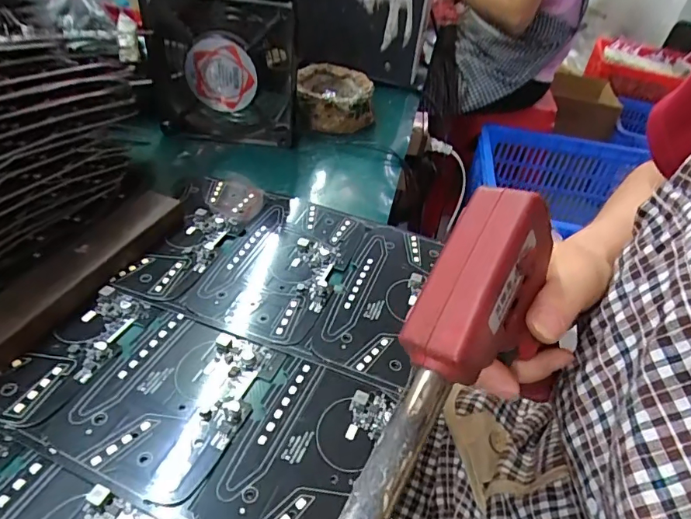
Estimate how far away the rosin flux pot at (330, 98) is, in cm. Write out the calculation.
Edges: (296, 93), (373, 93)
True size: about 7.9 cm
Size in the image = 373 - 296 = 77 px
Focal length: about 470 px
Distance from the camera = focal length * true size / size in the image = 470 * 7.9 / 77 = 48.2 cm
